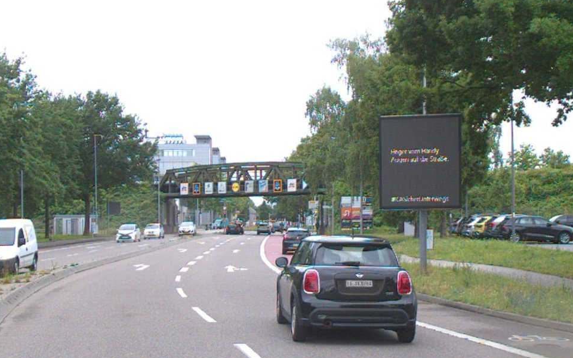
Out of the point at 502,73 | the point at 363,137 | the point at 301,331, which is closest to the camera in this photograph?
the point at 301,331

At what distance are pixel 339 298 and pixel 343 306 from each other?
23cm

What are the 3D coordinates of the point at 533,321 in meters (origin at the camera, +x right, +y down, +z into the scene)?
(4.23, 2.32, 16.47)

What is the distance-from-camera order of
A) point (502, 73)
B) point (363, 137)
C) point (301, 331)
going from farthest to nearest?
1. point (363, 137)
2. point (502, 73)
3. point (301, 331)

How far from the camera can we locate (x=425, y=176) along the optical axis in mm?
29071

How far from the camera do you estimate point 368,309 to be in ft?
39.9

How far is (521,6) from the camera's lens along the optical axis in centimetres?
2096

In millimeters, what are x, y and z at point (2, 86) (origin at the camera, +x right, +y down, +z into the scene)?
(-22039, -6839, 74738)

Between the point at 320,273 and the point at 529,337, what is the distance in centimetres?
370

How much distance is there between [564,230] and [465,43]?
3141 centimetres

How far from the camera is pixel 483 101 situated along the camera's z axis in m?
30.2

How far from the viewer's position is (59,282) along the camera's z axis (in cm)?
2648

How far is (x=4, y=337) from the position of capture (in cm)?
1330

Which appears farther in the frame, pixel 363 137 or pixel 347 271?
pixel 363 137

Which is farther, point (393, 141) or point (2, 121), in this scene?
point (2, 121)

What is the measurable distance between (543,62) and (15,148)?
5436 centimetres

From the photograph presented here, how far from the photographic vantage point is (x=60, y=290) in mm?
23121

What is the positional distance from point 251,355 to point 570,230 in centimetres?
4255

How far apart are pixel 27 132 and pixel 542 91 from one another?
164 ft

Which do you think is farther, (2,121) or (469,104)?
(2,121)

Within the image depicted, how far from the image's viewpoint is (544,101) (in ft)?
87.7

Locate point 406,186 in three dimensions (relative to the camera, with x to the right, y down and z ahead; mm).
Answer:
(3607, 222, 29198)

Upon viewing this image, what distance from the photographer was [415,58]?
27491 millimetres
